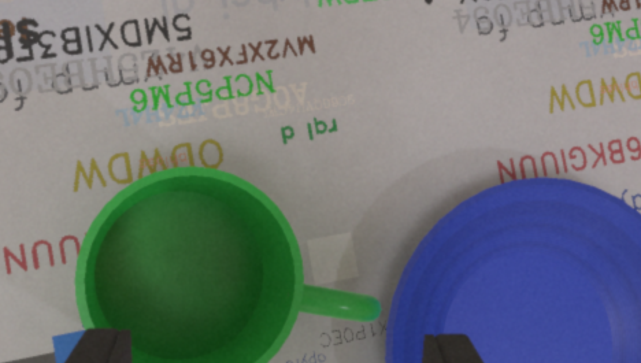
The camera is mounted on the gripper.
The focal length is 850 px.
Q: Find the distance between the mug at (x=199, y=280) and the camera. Use centimetres. Round it. Format: JSON
A: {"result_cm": 35}
Q: What distance is there between the point at (x=219, y=36) and the mug at (x=199, y=280)? Use centimetres. Round it. Format: JSON
A: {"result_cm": 10}
Q: Need depth of the plate at (x=559, y=328) from the camera. Use centimetres. Round it. Format: JSON
A: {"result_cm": 38}
Q: depth of the point at (x=344, y=39)
Use centimetres. Round it. Format: JSON
A: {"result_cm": 37}
Q: What distance is the point at (x=145, y=333) from the camera at? Use centimetres. Round it. Format: JSON
A: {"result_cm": 34}
Q: What's the 3D distance the plate at (x=559, y=328) to the point at (x=344, y=39)? Use centimetres. Round it. Format: JSON
A: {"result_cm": 16}
Q: At what distance from the camera does the point at (x=554, y=48) appear? Use centimetres. Round it. Format: JSON
A: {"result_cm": 40}
